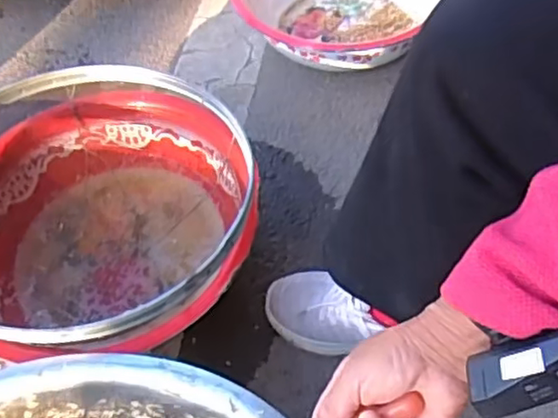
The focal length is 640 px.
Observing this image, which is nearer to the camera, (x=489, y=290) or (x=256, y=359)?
(x=489, y=290)

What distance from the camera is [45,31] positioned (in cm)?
110.5

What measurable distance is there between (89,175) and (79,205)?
0.154 feet

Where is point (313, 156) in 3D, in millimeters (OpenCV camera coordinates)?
(50, -78, 929)

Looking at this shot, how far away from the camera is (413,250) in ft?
1.827

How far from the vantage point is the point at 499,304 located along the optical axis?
1.168 ft

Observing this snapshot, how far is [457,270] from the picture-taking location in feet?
1.290

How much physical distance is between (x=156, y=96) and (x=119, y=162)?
0.108 m

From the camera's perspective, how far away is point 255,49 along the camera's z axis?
1.056 meters

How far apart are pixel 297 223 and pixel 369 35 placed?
0.366 metres

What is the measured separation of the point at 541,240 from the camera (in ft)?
1.161

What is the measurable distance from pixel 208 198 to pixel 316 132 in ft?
0.689

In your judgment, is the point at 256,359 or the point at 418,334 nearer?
the point at 418,334

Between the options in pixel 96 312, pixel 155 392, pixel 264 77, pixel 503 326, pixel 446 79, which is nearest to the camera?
pixel 503 326

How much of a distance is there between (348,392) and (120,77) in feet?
1.861

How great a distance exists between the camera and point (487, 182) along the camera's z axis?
44.3 centimetres

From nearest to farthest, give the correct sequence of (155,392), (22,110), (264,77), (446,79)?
(446,79)
(155,392)
(22,110)
(264,77)

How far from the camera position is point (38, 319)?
0.721 meters

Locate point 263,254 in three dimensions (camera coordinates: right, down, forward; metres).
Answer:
(-0.020, 0.060, 0.846)

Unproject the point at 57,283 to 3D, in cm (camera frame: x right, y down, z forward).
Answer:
(-26.3, 8.8, 76.6)

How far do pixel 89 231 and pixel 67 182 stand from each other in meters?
0.091

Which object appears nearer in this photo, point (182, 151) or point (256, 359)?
point (256, 359)

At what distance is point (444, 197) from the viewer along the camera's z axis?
48.5cm
